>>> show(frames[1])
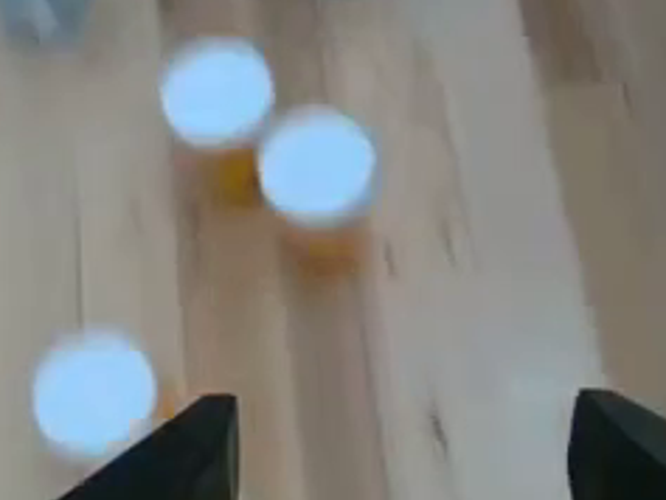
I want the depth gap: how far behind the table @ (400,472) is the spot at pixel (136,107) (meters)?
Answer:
Around 0.067 m, I think.
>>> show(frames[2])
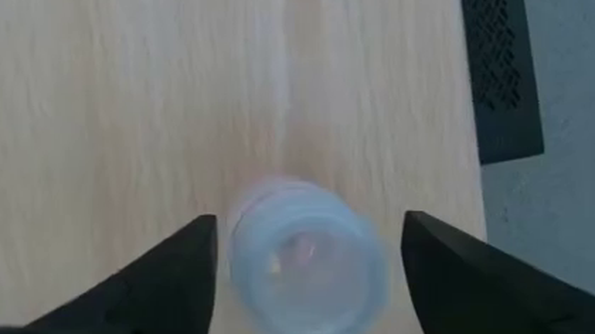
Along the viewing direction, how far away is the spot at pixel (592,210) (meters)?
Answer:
About 1.056 m from the camera.
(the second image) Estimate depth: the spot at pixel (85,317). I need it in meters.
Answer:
Around 0.059 m.
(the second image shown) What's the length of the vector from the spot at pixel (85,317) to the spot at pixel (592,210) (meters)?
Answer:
I get 1.205 m.
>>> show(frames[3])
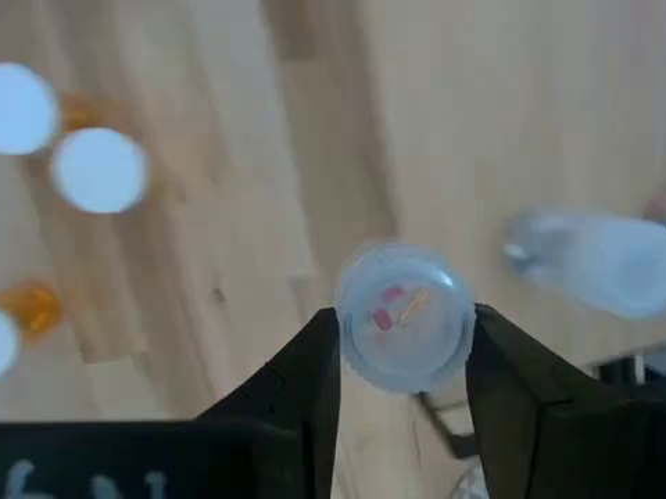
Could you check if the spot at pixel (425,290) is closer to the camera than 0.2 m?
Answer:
yes
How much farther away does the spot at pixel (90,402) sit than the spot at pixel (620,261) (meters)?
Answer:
0.178 m behind.
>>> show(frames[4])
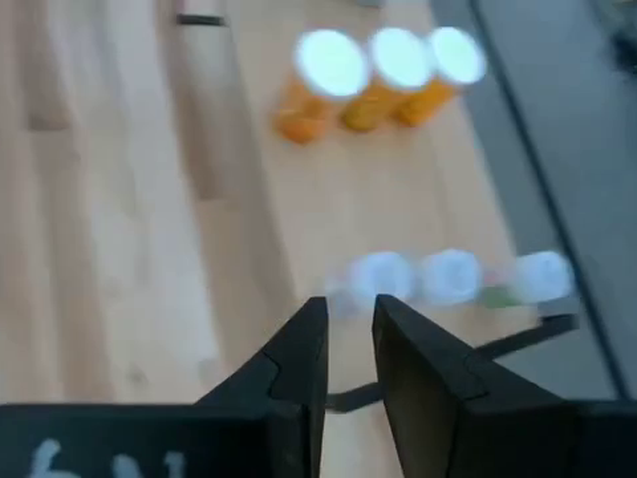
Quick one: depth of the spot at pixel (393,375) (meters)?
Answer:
Approximately 0.085 m.
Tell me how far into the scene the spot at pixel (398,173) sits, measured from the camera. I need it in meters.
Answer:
It's roughly 0.337 m from the lens.
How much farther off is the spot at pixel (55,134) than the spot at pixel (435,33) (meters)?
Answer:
Around 0.090 m deeper.
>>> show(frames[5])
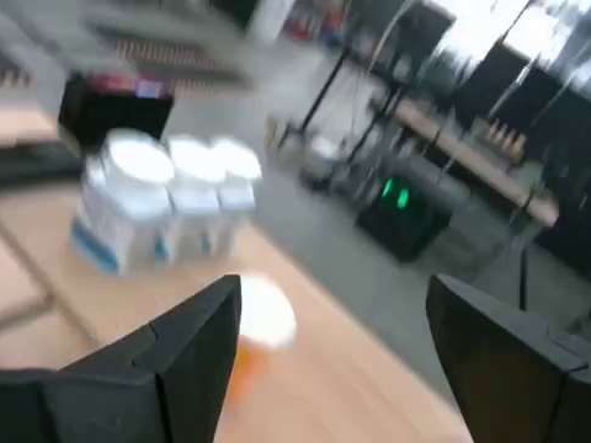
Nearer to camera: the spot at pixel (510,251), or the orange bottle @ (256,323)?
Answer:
That's the orange bottle @ (256,323).
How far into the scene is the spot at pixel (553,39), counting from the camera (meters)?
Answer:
It's 2.956 m away.
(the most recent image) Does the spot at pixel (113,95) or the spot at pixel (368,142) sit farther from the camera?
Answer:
The spot at pixel (368,142) is further away.
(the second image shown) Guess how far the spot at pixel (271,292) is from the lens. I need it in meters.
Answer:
0.112 m or so.
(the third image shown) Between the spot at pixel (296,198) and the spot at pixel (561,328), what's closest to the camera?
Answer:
The closer one is the spot at pixel (561,328).
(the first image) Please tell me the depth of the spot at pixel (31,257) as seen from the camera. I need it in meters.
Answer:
It's 0.418 m away.
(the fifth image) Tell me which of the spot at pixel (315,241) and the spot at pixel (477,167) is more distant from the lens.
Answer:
That would be the spot at pixel (477,167).
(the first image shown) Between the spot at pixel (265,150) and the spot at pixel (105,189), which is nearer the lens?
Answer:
The spot at pixel (265,150) is closer.
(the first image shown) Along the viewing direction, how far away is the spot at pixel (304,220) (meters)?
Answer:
About 0.347 m.
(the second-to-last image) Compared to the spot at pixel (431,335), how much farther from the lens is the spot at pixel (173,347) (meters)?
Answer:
Roughly 0.295 m.
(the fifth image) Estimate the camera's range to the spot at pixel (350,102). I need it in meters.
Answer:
It's 3.772 m away.
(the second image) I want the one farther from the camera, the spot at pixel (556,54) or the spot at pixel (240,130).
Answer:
The spot at pixel (556,54) is the farther one.
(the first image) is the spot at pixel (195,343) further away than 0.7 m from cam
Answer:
no
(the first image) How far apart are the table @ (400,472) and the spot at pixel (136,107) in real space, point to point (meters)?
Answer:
Looks like 0.212 m.
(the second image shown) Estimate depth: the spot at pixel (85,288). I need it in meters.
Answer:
It's roughly 0.141 m from the lens.
